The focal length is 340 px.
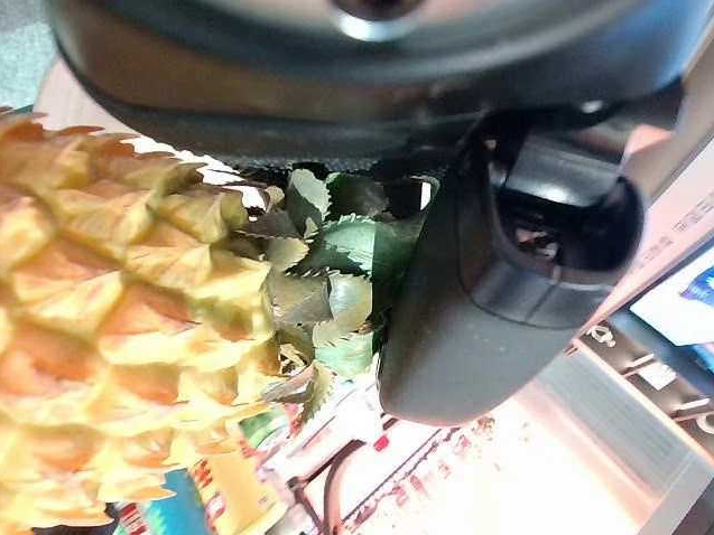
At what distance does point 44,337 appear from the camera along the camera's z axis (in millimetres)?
79

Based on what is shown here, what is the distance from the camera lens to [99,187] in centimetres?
8.7

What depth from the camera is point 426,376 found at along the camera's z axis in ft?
0.263

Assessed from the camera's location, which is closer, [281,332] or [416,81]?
[416,81]

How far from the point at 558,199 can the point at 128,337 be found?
0.311 feet

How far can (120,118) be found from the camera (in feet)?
0.210

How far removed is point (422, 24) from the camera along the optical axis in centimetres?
4.3

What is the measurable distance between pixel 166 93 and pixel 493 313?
0.066m

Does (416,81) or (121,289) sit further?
(121,289)

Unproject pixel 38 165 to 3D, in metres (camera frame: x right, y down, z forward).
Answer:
(-0.074, -0.024, 0.083)

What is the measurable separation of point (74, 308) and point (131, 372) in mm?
19

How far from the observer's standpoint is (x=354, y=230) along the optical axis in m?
0.082

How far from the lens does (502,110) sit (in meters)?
0.055

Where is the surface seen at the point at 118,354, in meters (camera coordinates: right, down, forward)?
(-0.056, 0.020, 0.082)

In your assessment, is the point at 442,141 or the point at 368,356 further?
the point at 368,356

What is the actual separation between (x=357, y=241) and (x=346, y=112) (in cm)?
3.1

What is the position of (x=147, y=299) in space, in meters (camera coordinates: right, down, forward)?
(-0.050, 0.008, 0.085)

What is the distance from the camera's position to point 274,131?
0.062m

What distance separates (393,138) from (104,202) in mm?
70

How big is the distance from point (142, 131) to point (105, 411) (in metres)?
0.064

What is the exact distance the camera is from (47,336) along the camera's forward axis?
79mm
